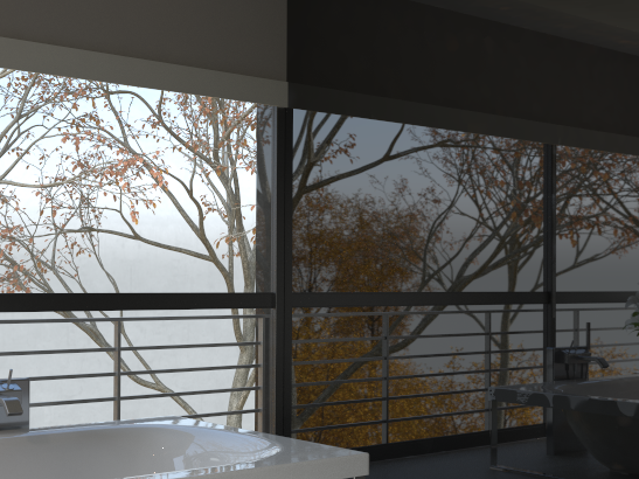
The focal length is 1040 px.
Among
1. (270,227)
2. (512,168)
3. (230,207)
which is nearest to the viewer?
(512,168)

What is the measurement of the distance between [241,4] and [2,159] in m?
1.96

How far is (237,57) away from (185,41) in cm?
37

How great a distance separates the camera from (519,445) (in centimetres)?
487

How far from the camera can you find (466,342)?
512 centimetres

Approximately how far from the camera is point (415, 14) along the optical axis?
544 centimetres

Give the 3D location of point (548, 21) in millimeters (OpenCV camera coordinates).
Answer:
(1032, -987, 4828)

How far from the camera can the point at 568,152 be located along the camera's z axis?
15.5 feet

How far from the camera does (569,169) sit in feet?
15.5

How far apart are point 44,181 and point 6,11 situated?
1989 mm

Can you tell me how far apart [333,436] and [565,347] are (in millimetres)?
1615

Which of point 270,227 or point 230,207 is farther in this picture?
point 230,207

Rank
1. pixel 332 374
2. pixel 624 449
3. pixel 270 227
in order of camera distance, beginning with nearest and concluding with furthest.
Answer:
pixel 624 449 → pixel 332 374 → pixel 270 227

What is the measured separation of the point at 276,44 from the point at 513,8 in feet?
5.41

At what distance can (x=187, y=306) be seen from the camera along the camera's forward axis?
5.70m

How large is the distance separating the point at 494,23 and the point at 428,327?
4.99 ft

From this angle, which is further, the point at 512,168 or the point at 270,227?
the point at 270,227

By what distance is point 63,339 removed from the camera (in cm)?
673

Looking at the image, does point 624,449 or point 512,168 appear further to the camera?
point 512,168

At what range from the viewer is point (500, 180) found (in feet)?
16.4

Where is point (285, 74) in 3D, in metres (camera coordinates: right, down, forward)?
(-0.20, -0.98, 6.19)

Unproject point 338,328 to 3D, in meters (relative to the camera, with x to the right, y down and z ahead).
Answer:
(0.10, 0.50, 5.79)

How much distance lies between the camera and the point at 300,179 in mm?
6067
